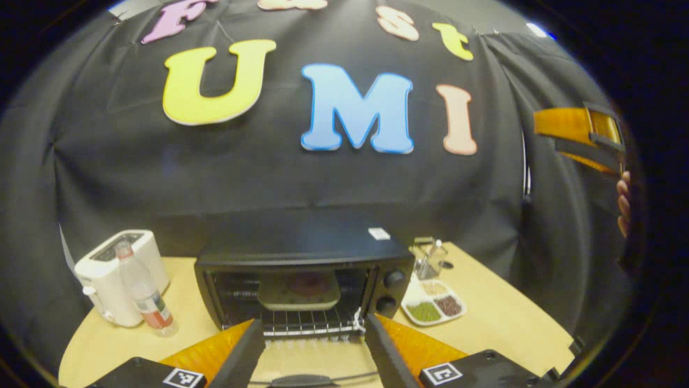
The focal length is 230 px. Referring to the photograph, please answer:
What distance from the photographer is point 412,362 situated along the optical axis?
0.073 m

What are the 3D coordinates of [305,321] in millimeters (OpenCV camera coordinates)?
(-63, 261, 342)

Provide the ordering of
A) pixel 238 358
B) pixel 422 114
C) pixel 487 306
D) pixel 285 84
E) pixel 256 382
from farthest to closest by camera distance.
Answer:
pixel 422 114, pixel 285 84, pixel 487 306, pixel 256 382, pixel 238 358

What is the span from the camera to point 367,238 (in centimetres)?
40.2

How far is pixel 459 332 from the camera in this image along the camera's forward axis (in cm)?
34.1

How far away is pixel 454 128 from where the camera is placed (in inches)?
29.48

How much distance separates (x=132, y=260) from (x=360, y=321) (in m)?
0.416

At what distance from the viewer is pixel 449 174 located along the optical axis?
0.775m

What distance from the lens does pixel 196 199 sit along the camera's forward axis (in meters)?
0.541

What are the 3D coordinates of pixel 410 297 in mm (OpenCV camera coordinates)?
(166, 265, 458)

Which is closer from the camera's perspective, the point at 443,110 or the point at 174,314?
the point at 174,314

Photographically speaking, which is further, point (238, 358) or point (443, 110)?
point (443, 110)

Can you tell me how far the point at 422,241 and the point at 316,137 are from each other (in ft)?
1.650

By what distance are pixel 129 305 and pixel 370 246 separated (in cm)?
50.5

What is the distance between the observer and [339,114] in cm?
62.9

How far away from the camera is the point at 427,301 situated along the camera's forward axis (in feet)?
1.445

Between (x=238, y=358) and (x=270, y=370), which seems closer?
(x=238, y=358)

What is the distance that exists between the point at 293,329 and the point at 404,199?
57.0 centimetres

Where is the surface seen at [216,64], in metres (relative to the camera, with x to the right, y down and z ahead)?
(-0.349, -0.462, 0.481)

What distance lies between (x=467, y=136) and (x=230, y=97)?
83.6 centimetres

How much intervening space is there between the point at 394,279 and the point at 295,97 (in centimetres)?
57.4

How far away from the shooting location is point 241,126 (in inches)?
21.37

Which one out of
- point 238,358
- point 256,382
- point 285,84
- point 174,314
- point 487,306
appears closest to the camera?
point 238,358
